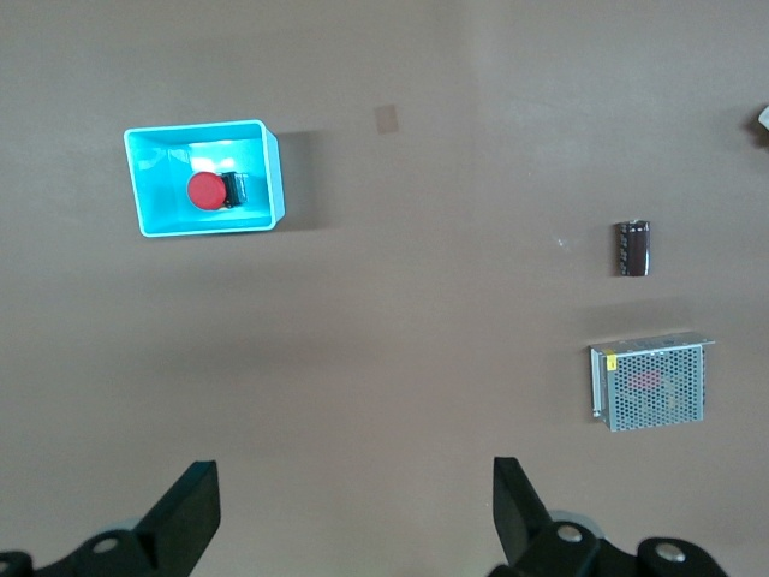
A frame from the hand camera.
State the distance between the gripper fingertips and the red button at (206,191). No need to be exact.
About 384 millimetres.
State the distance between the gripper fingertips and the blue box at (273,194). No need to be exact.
About 372 millimetres.
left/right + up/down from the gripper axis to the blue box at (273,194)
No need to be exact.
109 millimetres left, 137 millimetres up.
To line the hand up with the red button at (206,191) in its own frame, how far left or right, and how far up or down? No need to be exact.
173 millimetres left, 138 millimetres up.
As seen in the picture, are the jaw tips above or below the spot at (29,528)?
Above.
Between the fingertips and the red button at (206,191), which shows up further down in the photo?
The fingertips.
